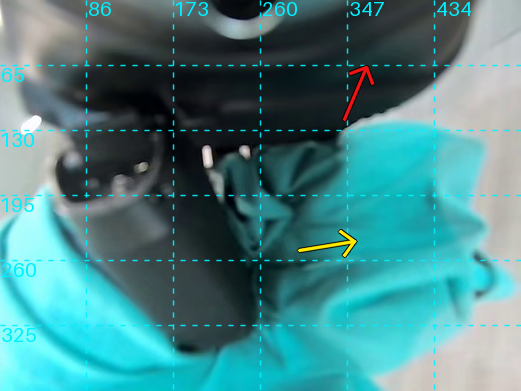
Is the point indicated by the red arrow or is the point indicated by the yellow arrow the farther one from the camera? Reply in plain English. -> I'd go with the point indicated by the yellow arrow.
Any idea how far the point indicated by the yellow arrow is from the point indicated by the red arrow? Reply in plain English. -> Approximately 0.07 m.
